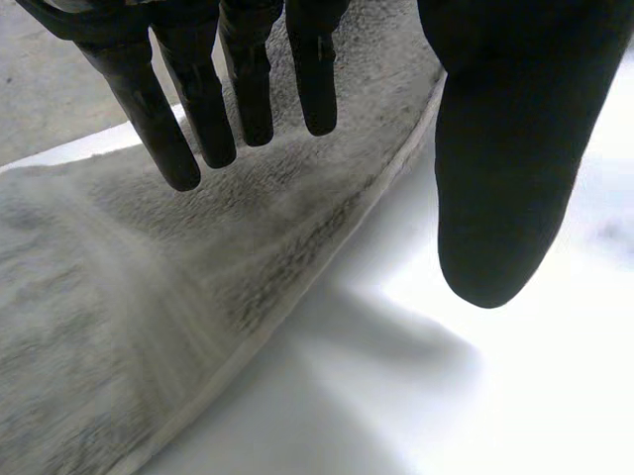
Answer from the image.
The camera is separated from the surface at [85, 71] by 0.578 meters.
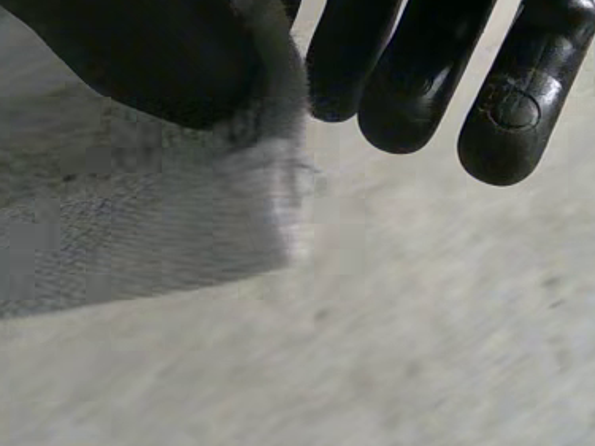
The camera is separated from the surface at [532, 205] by 0.688 meters.
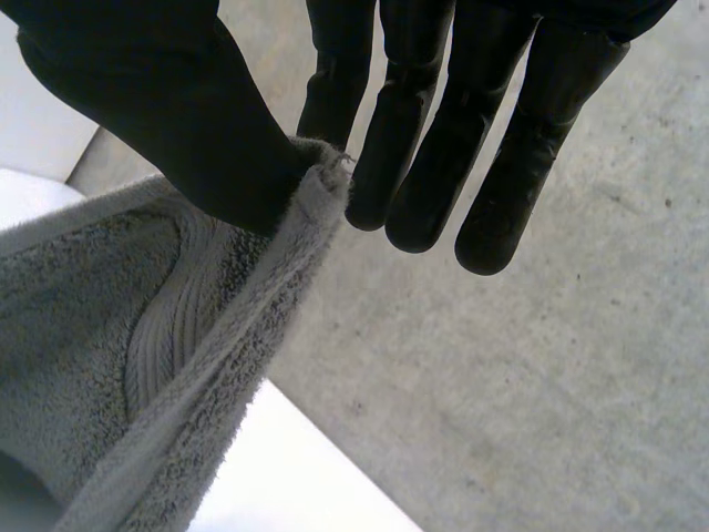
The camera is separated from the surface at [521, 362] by 0.640 meters.
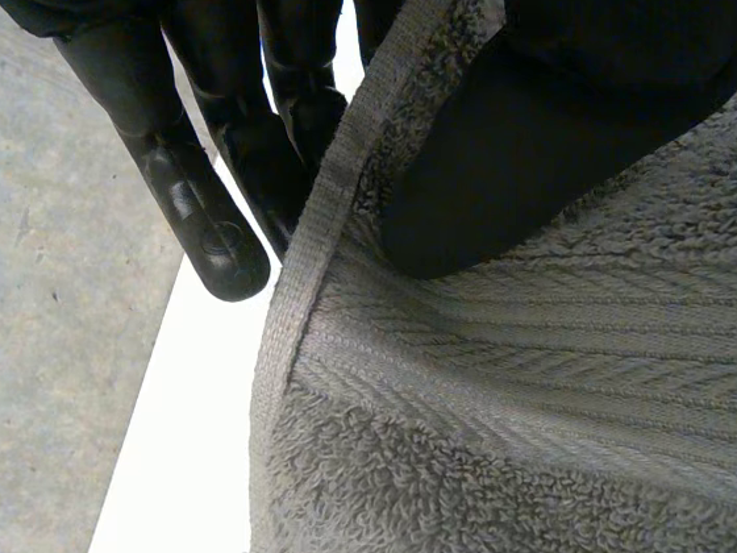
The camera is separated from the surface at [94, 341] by 0.500 meters.
